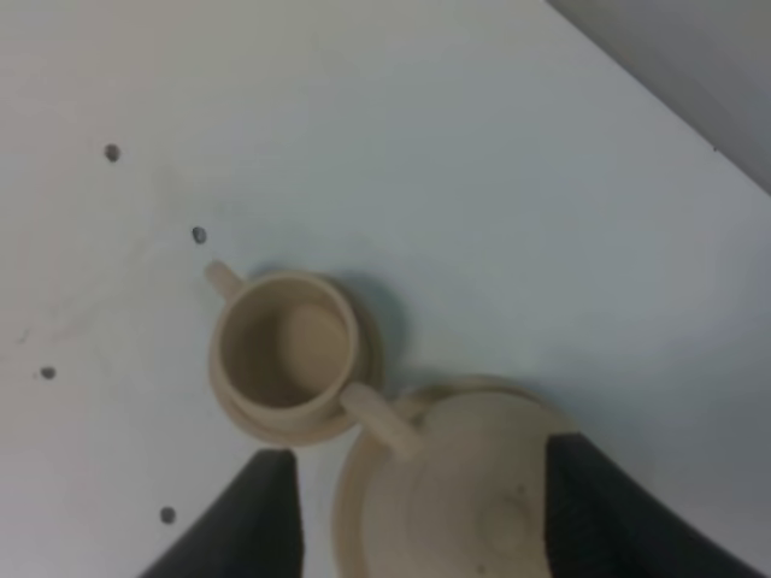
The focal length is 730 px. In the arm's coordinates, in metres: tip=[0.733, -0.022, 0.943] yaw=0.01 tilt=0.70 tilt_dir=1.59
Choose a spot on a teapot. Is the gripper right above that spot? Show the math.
Teapot: at (470, 499)
Where the gripper would land: (384, 498)
Error right in the image ≈ 0.026 m
Error up in the image ≈ -0.001 m
Image right, in the arm's axes = (cos(yaw), sin(yaw)) = (cos(0.01), sin(0.01)) = (1.000, 0.010)
Image up, in the arm's axes = (-sin(yaw), cos(yaw)) = (-0.010, 1.000)
Move = error right × image right + error up × image up = 0.026 × (1.000, 0.010) + (-0.001) × (-0.010, 1.000) = (0.026, -0.001) m
Goal = tip + move = (0.733, -0.022) + (0.026, -0.001) = (0.759, -0.023) m
Length of the move = √(0.026² + (-0.001)²) = 0.026 m
Lined up (within 0.02 m)? 0.026 ≥ 0.02, so no
